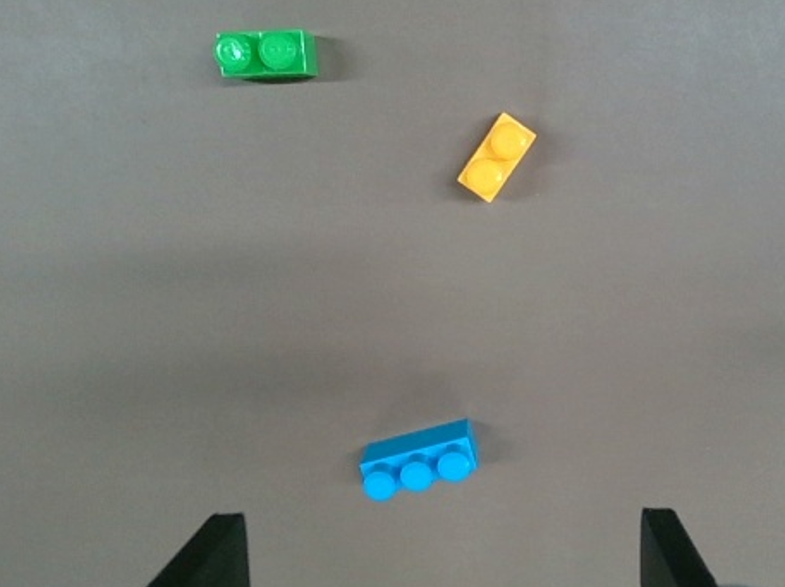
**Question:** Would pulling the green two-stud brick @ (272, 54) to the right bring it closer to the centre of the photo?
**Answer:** yes

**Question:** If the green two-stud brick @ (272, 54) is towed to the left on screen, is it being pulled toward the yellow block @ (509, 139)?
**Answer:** no

